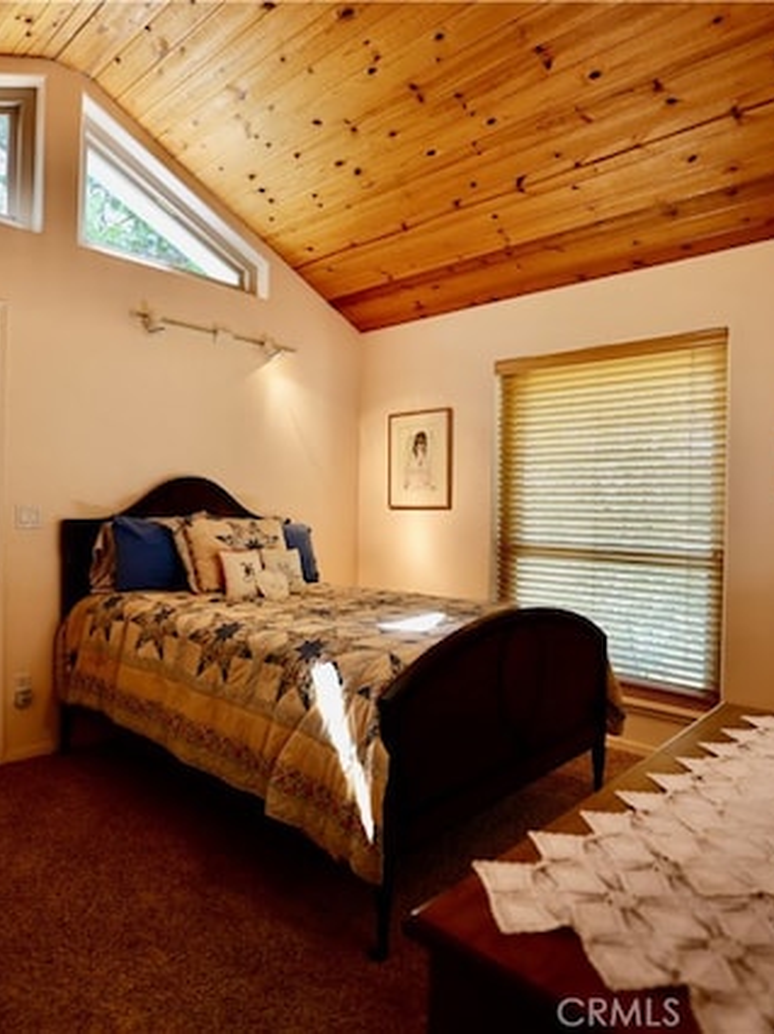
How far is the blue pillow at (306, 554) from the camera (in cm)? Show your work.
Edge pixels: (296, 522), (306, 583)
Real size ≈ 36.7 cm
Apparent size = √((306 − 296)² + (583 − 522)²) = 62 px
Focal length ≈ 680 px
Depth = focal length × real size ÷ apparent size = 680 × 36.7 ÷ 62 = 402.5 cm
